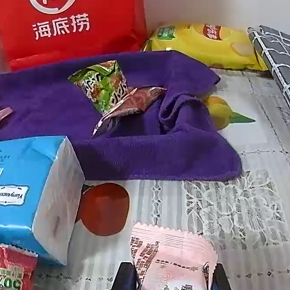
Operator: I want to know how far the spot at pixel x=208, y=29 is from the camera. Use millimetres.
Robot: 414 mm
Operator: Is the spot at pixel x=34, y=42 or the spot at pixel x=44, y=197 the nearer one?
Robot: The spot at pixel x=44, y=197
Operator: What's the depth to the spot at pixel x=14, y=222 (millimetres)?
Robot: 145 mm
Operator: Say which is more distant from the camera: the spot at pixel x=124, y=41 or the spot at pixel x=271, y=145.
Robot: The spot at pixel x=124, y=41
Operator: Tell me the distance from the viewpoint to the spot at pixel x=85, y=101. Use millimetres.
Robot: 347 mm
